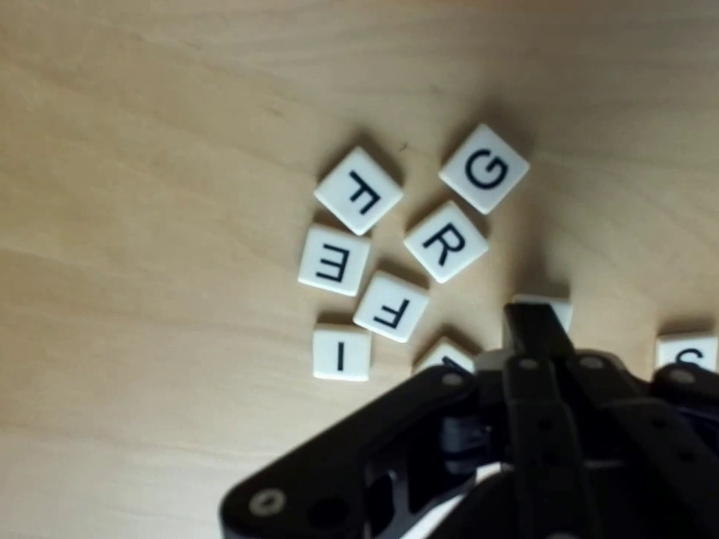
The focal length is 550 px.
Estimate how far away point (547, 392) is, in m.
0.113
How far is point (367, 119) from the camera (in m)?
0.151
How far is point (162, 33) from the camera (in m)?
0.142
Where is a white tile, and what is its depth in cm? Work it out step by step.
Position in the image: (484, 171)
Edge pixels: (461, 195), (506, 144)
Apparent size = √((506 - 461)² + (195 - 144)²) = 68 px
Physical size ≈ 1.9 cm
Depth = focal length × physical size / apparent size = 550 × 1.9 / 68 = 15.4 cm
